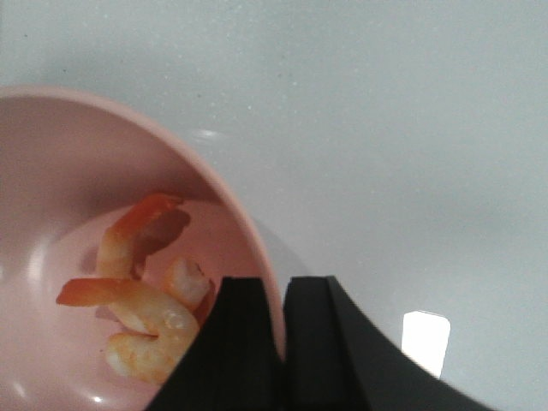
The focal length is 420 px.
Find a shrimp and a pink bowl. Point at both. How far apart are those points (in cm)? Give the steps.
Shrimp: at (116, 247), depth ≈ 16.0 cm
Pink bowl: at (82, 156), depth ≈ 14.3 cm
Difference in the image plane ≈ 3.3 cm
Depth difference = 16.0 - 14.3 = 1.7 cm
Total distance = √(difference in the image plane² + depth difference²) = √(3.3² + 1.7²) = 3.7 cm
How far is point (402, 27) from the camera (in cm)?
14.9
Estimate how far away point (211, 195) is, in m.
0.161
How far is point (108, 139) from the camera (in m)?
0.139
